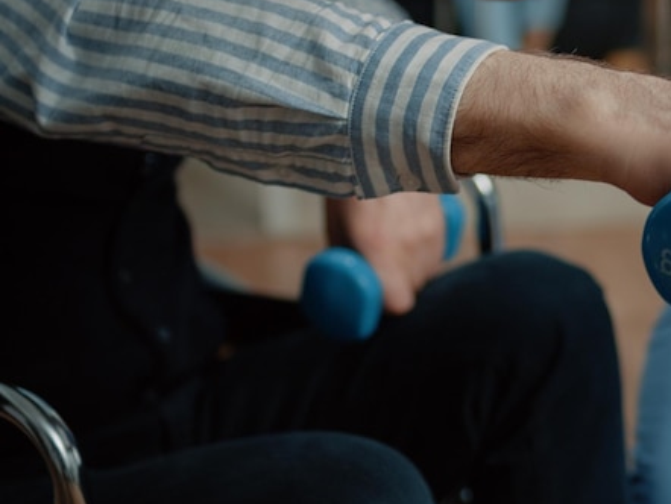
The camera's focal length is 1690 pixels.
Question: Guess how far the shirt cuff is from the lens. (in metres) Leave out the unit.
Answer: 0.984

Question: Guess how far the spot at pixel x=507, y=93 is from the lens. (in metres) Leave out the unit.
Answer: 0.965

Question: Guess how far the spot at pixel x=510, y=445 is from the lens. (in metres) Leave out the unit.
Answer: 1.259

